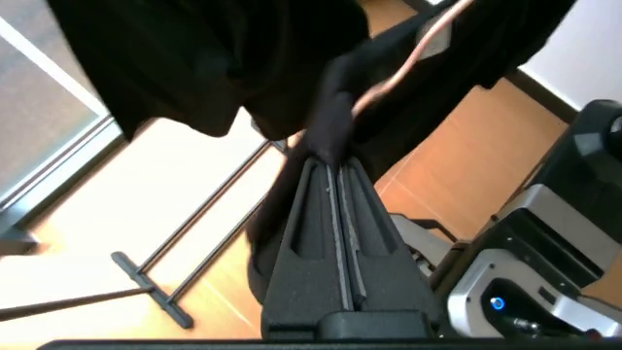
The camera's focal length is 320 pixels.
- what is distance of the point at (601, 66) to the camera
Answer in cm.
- around 128.0 centimeters
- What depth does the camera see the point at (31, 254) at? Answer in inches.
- around 48.6 inches
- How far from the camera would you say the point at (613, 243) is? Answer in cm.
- around 45.9 centimeters
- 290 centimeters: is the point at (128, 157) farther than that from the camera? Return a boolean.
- false
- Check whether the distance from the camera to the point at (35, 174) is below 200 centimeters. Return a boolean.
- true
